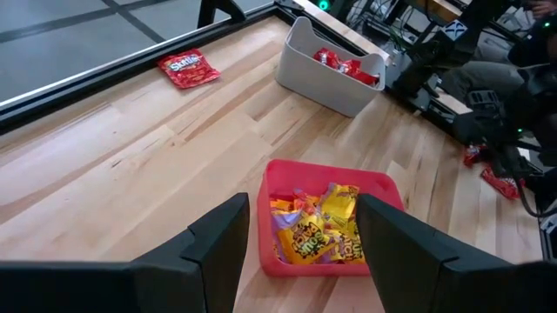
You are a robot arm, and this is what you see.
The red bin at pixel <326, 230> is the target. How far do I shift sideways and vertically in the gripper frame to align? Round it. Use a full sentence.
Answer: Aligning the claw with the red bin at pixel <326, 230> in the gripper's own frame takes 5 centimetres to the right and 14 centimetres down.
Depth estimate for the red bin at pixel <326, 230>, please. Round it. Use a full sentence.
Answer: From where the picture was taken, the red bin at pixel <326, 230> is about 34 centimetres away.
